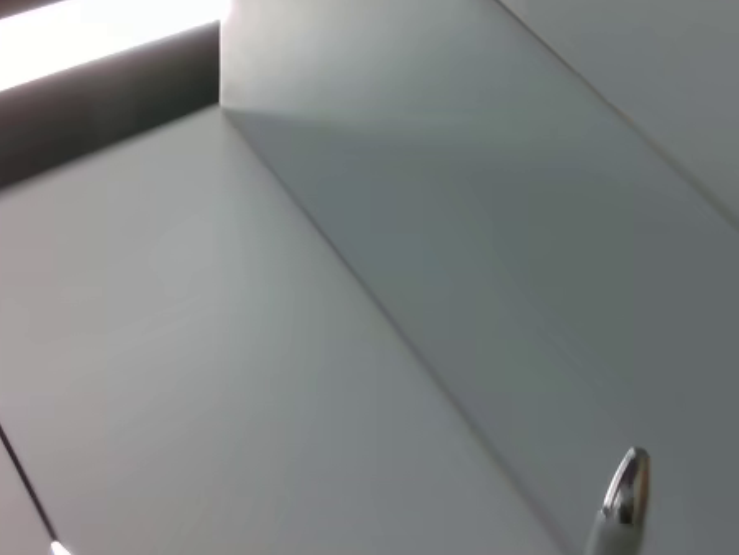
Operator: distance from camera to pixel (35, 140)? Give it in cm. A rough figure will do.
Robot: Depth: 301 centimeters.
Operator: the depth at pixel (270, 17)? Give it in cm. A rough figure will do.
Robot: Approximately 98 centimeters.
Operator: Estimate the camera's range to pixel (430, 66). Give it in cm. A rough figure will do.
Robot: 77 centimeters from the camera.
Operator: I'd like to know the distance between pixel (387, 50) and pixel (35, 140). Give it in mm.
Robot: It comes to 2416 millimeters.
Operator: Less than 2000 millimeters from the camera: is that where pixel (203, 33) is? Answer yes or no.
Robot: no
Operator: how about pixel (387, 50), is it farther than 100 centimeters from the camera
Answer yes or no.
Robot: no
